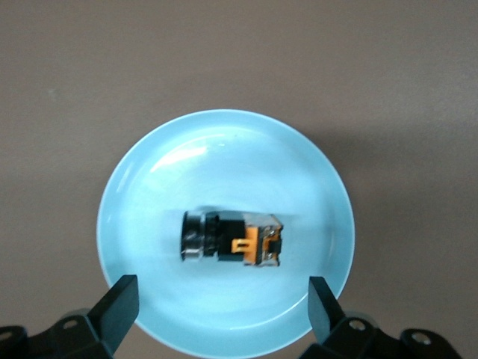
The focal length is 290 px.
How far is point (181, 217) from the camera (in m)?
0.219
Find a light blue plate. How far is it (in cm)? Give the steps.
Pixel: (236, 160)
Endpoints: (97, 234), (353, 234)
Size in pixels = 353 - 97 = 256 px
Actual size ≈ 18.4 cm
Depth = focal length · actual size / size in pixels = 290 · 18.4 / 256 = 20.8 cm
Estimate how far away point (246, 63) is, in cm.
21.2
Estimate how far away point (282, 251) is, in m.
0.220
